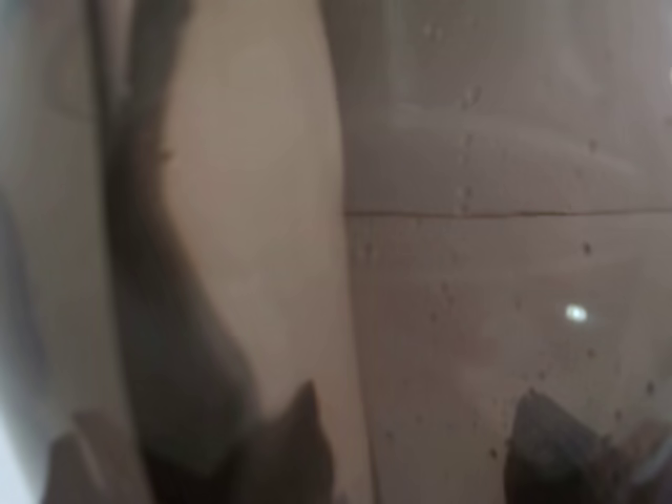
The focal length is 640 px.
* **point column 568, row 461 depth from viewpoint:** 9.3 centimeters
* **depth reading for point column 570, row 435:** 9.7 centimeters
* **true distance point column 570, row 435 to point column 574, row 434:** 0.1 centimeters
